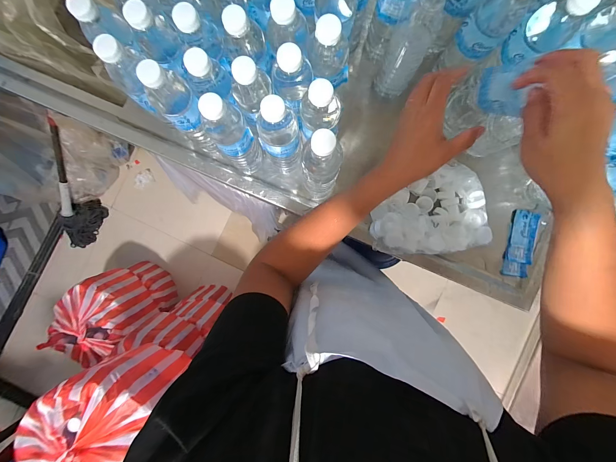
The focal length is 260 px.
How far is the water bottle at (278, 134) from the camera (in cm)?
42.2
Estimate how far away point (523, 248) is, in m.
0.50
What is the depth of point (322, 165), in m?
0.40
